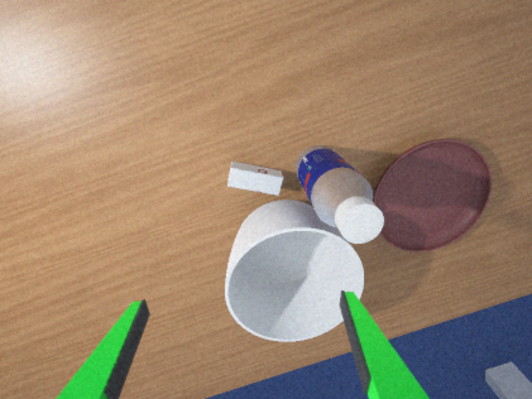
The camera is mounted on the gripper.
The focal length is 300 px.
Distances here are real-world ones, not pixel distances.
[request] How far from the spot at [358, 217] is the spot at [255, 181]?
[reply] 12 centimeters
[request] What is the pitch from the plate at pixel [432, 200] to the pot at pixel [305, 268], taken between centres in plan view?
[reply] 17 centimeters
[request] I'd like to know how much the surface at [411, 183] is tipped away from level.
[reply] 0°
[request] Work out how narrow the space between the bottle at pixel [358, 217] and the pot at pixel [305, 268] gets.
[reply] 1 centimeter
